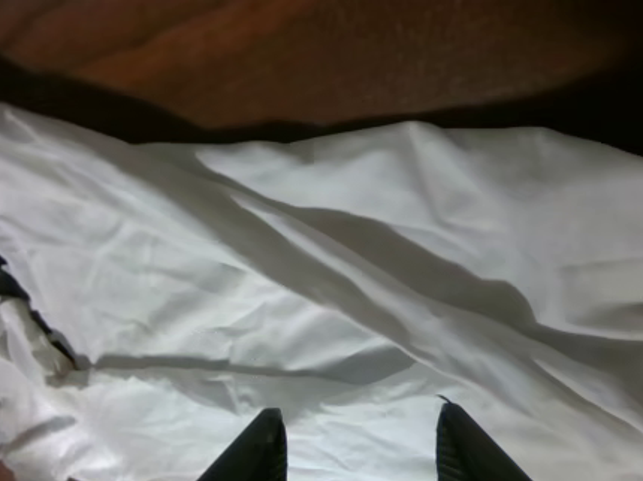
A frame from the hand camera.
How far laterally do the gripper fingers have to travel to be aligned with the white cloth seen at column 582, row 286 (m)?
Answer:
Right: 0.077 m
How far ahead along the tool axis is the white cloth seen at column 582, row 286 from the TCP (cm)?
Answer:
7.7 cm
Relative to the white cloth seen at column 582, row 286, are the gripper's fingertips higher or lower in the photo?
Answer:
Lower
